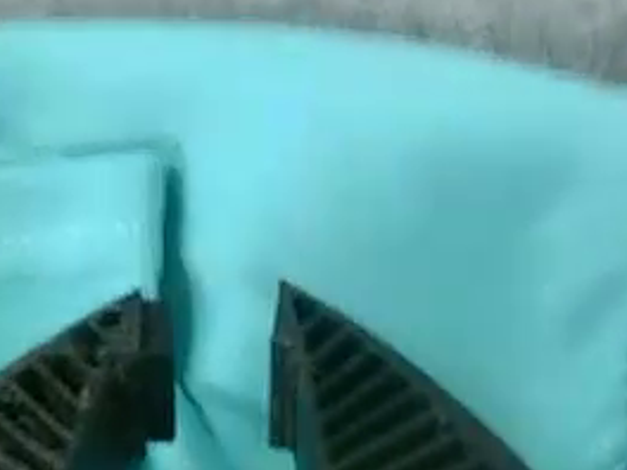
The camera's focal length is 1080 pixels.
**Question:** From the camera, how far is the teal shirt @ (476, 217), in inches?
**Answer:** 5.5

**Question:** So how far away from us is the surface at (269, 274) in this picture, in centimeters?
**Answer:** 14.2

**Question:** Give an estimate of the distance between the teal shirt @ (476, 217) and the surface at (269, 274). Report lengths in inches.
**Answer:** 1.1

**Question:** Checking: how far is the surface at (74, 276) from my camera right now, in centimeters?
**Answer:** 14.2

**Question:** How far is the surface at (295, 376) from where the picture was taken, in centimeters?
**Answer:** 12.0

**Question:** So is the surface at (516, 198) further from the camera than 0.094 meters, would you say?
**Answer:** Yes

